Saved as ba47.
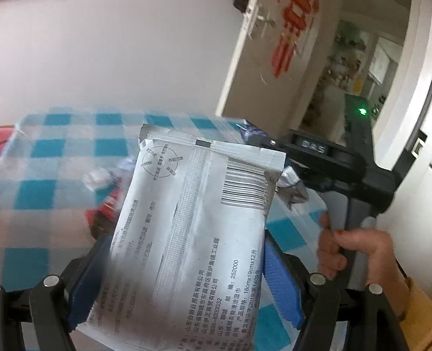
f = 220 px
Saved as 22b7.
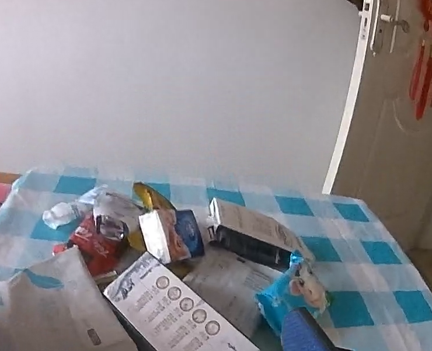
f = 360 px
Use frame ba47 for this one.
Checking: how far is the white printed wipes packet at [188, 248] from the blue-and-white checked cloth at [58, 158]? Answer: Around 28.6 centimeters.
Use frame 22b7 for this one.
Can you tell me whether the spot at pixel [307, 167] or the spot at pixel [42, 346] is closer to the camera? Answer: The spot at pixel [42, 346].
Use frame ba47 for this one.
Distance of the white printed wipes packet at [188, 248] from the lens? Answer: Around 10.2 centimeters.
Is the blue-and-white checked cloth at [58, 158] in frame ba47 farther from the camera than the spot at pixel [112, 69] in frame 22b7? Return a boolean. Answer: False
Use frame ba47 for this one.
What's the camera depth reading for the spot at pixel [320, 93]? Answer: Around 323.6 centimeters.
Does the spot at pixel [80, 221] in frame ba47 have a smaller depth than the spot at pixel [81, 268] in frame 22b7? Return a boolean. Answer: True
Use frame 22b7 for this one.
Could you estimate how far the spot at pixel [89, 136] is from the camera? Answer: Around 150.8 centimeters.
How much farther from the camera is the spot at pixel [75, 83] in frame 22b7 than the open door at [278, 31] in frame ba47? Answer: 30.1 centimeters.
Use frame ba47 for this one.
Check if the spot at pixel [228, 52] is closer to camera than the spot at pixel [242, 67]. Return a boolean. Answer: False
